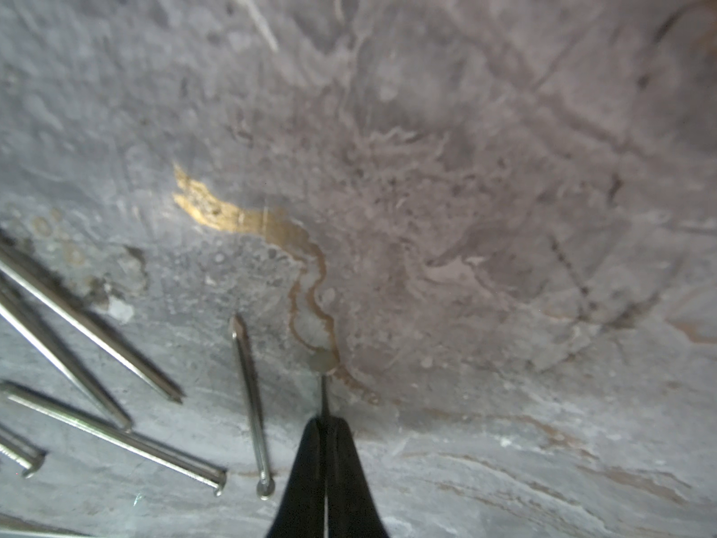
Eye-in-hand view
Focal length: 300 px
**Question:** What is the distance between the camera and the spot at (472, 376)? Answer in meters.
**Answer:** I'd say 0.082m.

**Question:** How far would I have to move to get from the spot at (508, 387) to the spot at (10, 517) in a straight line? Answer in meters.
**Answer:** That's roughly 0.197m.

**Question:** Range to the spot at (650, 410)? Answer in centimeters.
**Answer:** Looks like 9.4cm.

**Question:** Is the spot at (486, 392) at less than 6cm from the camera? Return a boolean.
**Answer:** false

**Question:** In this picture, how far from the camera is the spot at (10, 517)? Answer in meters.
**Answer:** Estimated at 0.112m.

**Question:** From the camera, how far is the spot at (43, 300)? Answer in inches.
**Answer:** 2.4in.

